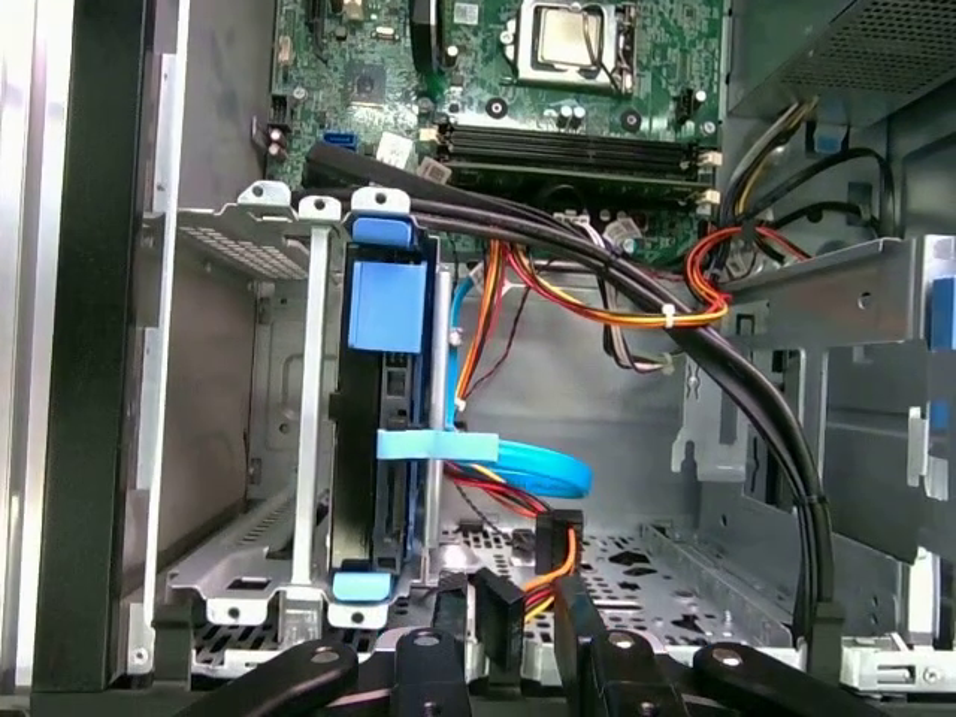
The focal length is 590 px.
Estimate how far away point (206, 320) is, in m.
0.251
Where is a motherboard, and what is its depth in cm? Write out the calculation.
Location: (556, 105)
Edges: (270, 119), (719, 133)
Apparent size = sqrt((719 - 270)^2 + (133 - 119)^2) = 449 px
Real size ≈ 24.3 cm
Distance = focal length * real size / apparent size = 590 * 24.3 / 449 = 31.9 cm
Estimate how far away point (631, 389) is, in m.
0.339
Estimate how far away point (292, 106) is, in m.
0.308
